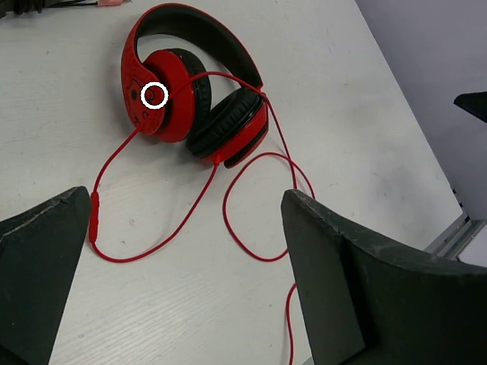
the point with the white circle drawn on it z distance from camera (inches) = 11.9
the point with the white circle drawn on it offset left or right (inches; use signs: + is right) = -1.3
